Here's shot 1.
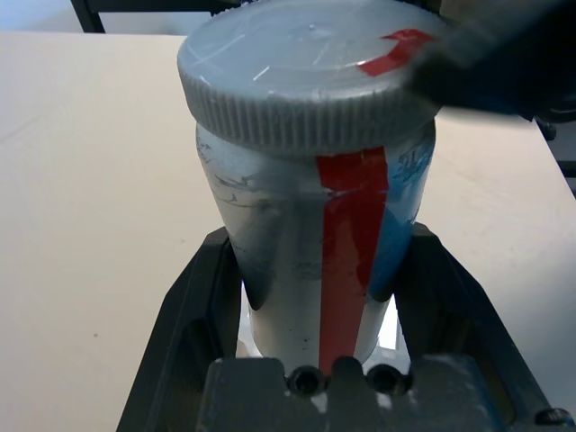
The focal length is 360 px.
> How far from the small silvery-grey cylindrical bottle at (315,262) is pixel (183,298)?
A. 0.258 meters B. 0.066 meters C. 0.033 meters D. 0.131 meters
C
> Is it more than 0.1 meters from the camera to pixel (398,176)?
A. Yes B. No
B
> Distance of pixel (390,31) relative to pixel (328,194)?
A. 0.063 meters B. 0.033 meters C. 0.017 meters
B
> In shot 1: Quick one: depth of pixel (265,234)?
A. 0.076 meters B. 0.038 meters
A
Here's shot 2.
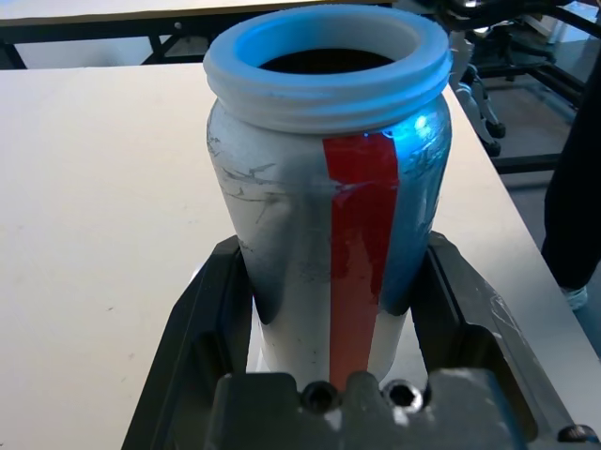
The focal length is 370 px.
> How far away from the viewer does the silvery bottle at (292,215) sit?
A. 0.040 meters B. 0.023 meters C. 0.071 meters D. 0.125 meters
C
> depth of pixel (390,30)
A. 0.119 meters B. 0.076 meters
B
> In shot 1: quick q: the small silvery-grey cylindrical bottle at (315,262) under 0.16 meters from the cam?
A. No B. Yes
B
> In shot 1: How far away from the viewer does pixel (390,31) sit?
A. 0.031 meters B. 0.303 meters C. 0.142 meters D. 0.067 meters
D
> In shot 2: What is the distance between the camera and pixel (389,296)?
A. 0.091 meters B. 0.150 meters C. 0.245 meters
A
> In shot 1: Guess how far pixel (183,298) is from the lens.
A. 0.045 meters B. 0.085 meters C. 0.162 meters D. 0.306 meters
B
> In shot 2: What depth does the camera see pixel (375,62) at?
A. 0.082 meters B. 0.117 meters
A
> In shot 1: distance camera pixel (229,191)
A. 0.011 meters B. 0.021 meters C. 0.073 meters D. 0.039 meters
C
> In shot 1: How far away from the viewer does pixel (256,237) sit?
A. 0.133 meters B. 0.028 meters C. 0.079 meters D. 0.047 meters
C
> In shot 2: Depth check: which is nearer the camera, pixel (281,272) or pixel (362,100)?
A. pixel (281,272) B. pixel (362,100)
B
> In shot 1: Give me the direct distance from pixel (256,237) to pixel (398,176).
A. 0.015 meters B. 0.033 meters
B
